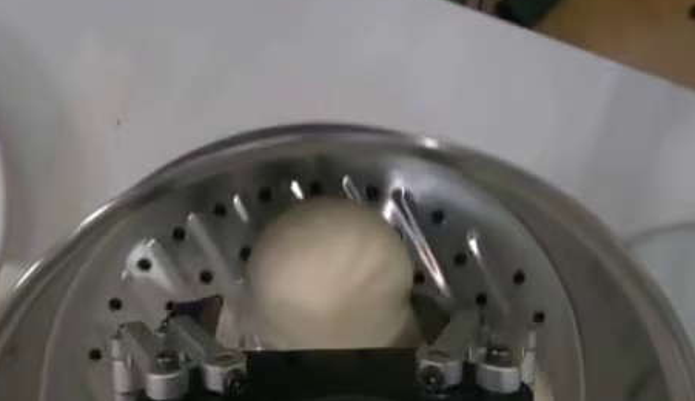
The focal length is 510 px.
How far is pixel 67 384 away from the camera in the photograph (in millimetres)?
239

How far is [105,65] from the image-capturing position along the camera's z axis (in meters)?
0.359

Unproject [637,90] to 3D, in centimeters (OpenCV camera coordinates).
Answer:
(22.7, -8.7, 41.6)

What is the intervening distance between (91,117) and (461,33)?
28.6 cm

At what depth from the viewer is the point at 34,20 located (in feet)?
1.134

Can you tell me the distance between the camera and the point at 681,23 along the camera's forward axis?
1294mm

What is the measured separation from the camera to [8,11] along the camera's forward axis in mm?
342

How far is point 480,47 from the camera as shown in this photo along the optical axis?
15.57 inches

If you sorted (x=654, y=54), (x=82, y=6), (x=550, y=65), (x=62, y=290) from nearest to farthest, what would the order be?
(x=62, y=290) < (x=82, y=6) < (x=550, y=65) < (x=654, y=54)

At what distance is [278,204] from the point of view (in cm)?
24.4

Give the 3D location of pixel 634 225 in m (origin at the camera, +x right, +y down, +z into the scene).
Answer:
(0.235, 0.021, 0.438)

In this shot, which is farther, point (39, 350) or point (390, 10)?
point (390, 10)

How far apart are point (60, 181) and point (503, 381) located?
34.7 centimetres

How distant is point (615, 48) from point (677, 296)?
1.002 meters

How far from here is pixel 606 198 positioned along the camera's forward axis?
1.409ft

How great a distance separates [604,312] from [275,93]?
0.258m

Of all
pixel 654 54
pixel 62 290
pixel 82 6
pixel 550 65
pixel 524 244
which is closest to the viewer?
pixel 62 290

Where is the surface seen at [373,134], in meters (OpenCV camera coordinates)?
(0.009, -0.022, 0.176)

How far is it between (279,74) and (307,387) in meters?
0.282

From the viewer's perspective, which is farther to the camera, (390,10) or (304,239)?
(390,10)

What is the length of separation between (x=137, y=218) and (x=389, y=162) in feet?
0.397

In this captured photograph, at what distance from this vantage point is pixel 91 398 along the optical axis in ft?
0.804

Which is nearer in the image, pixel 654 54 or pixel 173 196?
pixel 173 196
